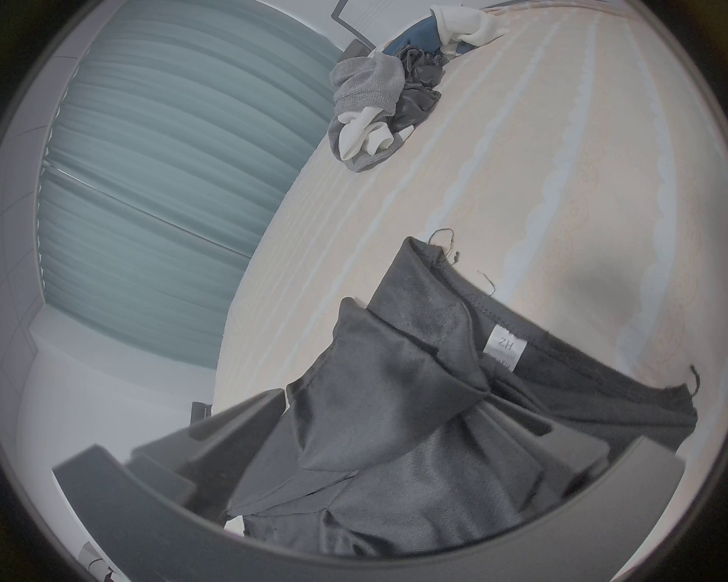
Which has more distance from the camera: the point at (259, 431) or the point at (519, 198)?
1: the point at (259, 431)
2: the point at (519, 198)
2

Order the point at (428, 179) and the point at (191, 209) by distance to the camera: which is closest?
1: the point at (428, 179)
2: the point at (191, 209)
1

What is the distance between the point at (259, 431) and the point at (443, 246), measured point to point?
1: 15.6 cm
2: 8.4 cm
1

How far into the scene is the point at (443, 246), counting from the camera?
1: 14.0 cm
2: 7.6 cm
1

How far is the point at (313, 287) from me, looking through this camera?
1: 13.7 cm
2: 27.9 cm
2

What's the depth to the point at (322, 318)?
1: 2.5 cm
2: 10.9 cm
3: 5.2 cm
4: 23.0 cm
4

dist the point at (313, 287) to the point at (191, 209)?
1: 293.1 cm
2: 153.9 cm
2

